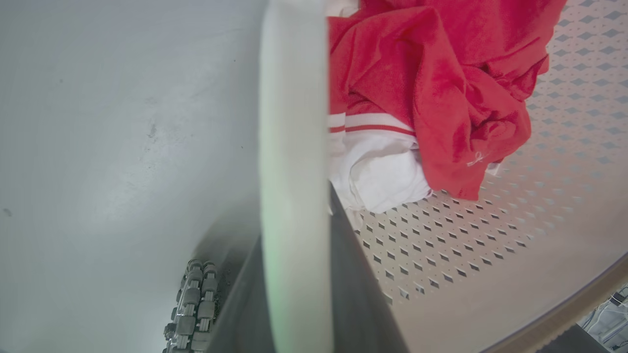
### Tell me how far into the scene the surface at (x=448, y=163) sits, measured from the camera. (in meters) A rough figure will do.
0.19 m.

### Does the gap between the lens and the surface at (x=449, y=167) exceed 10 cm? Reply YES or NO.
YES.

